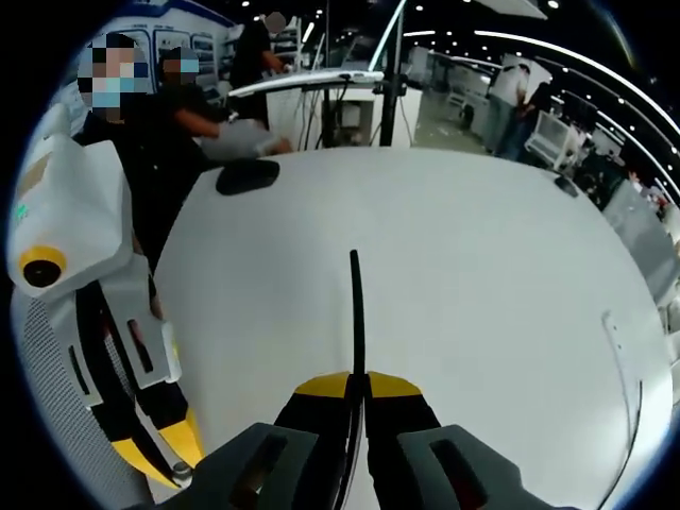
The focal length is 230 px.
Question: Does the surface at [369, 279] appear closer to the camera than the table near [276, 213] in this picture? Write 1 for yes and 0 for no.
Answer: 1

Question: Looking at this photo, what's the depth of the surface at [464, 354]?
Answer: Roughly 15.7 centimetres.

Question: depth from camera for the surface at [425, 101]
Answer: 347.5 centimetres.

Question: If I'm looking through this camera, how far away is the surface at [266, 310]?
Answer: 17.6 centimetres from the camera.

